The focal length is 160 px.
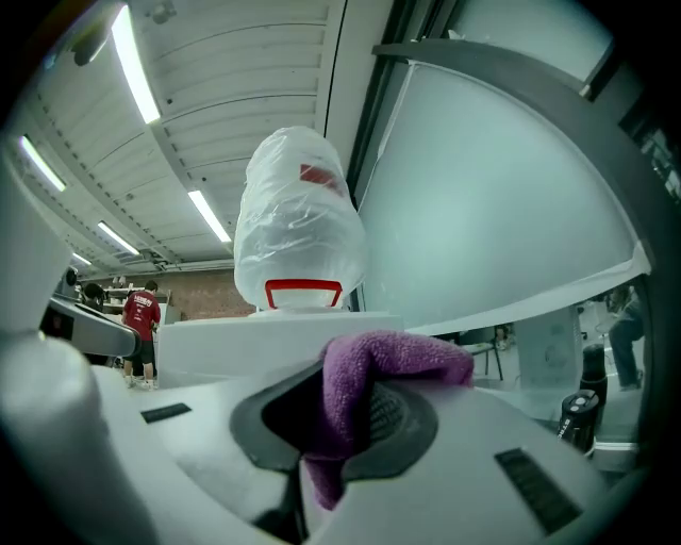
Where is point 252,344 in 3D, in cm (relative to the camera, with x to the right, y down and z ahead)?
(-8.5, 6.4, 13.7)

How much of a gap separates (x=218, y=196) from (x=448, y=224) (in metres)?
2.767

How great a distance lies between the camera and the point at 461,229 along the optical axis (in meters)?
0.474

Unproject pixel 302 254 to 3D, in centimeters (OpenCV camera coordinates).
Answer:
(-5.2, -3.0, 21.0)

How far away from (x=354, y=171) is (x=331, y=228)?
5.916ft

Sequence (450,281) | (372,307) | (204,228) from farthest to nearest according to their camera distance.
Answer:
(204,228) > (372,307) > (450,281)

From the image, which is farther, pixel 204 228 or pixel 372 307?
pixel 204 228

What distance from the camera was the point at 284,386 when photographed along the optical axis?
0.216 ft

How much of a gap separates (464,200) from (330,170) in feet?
1.538

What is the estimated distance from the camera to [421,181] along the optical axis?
0.639 m

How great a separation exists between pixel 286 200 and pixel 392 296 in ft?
3.036

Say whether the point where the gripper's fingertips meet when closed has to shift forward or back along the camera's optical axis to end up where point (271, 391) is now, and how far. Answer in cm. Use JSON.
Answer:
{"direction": "back", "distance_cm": 4.6}

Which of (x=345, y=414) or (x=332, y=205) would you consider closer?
(x=345, y=414)

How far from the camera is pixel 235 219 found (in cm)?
239.2

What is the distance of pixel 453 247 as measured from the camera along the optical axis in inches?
20.29

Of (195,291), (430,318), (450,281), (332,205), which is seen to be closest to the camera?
(332,205)

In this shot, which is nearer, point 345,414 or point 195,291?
point 345,414

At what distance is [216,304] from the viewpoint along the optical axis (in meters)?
2.913

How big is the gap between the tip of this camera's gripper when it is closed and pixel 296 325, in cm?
5.2

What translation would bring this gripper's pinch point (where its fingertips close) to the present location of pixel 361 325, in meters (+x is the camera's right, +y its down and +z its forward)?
(0.027, -0.006, 0.050)

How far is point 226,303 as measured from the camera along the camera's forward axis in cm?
295.9

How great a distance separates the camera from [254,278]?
0.217m

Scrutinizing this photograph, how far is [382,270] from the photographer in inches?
44.74

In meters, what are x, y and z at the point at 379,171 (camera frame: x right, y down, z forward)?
(0.281, -0.786, 1.056)

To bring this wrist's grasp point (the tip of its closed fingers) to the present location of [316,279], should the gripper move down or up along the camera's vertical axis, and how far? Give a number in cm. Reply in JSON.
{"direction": "up", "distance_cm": 5.1}

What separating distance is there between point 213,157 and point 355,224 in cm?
231.7

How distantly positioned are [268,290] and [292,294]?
1.25 inches
